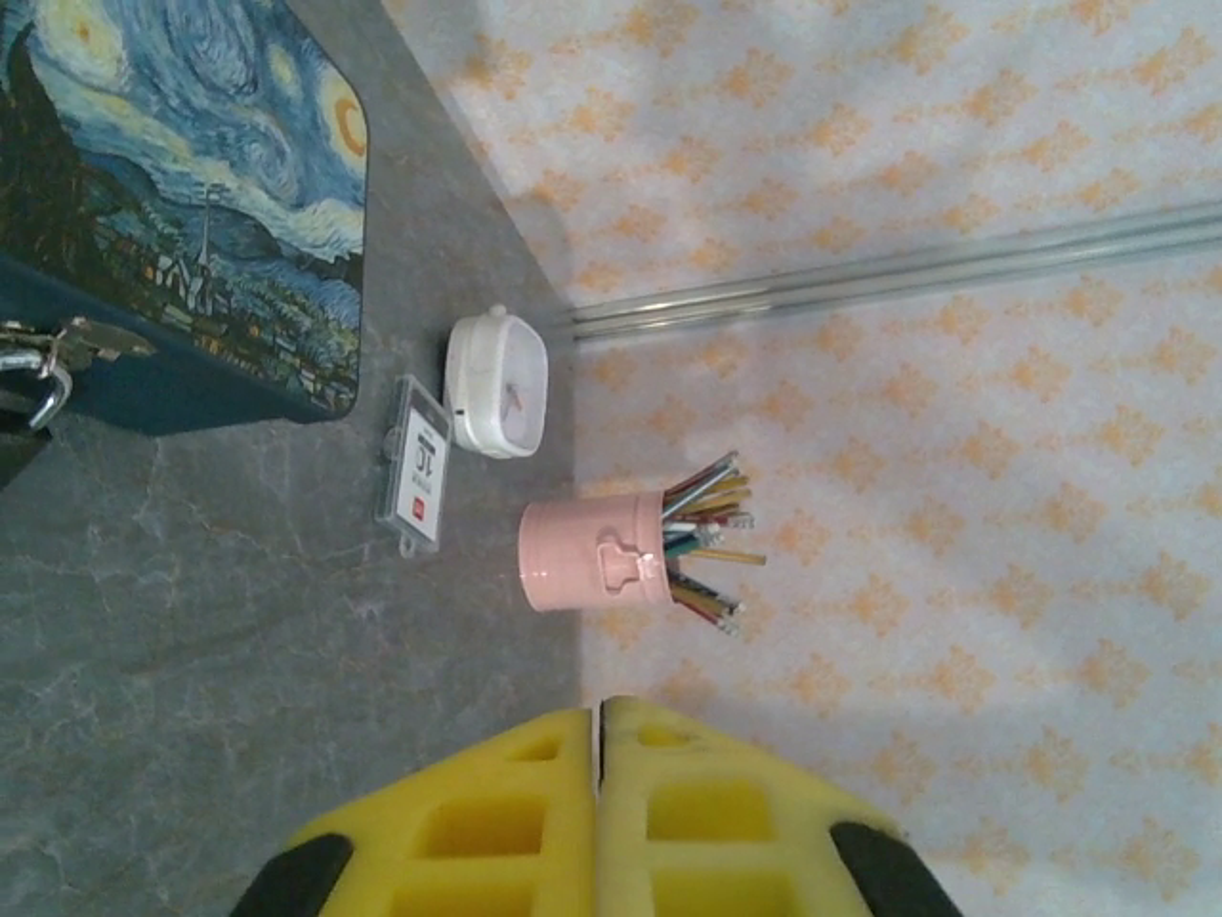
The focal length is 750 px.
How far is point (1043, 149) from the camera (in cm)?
64.9
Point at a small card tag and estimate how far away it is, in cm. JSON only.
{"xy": [421, 465], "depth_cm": 42.9}
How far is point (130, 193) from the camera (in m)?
0.171
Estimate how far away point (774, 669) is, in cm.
71.3
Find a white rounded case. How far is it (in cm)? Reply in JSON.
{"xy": [501, 383], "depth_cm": 47.7}
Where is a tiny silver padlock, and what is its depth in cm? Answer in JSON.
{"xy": [39, 383], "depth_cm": 18.3}
